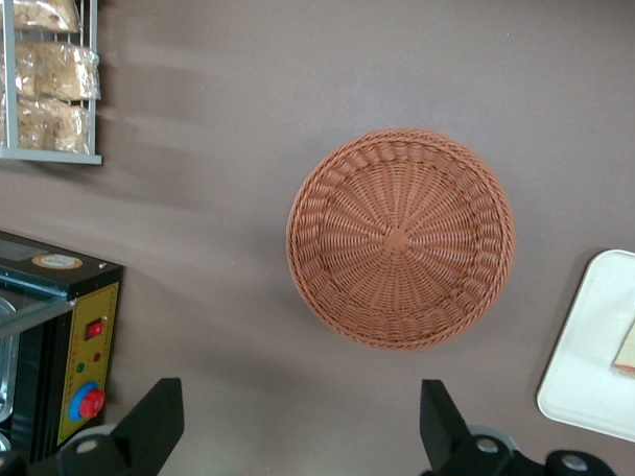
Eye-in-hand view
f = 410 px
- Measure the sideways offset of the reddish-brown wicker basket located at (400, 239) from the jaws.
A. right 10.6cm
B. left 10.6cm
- A.
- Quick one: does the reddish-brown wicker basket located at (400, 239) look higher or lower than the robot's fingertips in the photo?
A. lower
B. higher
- B.
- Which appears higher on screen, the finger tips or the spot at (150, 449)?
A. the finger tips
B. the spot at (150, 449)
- A.
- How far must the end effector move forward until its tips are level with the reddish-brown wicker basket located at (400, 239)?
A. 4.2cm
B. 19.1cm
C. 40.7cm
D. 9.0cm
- C.
